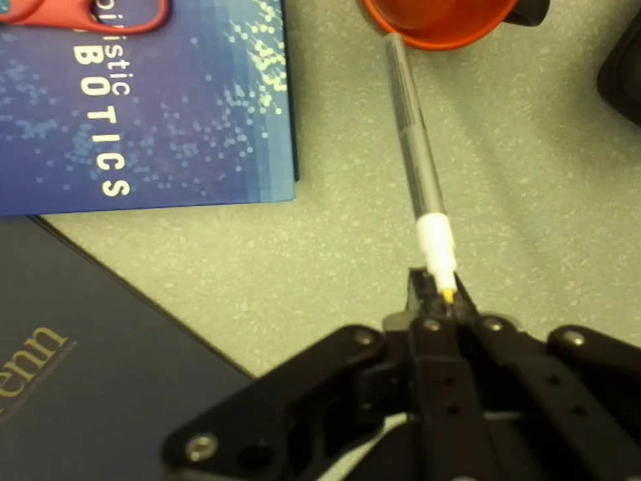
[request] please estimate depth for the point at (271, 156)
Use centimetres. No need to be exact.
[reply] The point at (271, 156) sits about 32 centimetres away.
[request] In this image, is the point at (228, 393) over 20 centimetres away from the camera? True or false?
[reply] true
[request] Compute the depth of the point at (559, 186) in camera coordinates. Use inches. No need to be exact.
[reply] About 14 inches from the camera.
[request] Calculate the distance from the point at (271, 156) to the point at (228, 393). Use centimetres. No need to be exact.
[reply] Estimated: 21 centimetres.
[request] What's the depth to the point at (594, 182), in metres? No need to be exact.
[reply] Around 0.37 metres.
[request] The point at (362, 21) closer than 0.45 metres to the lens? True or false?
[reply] true
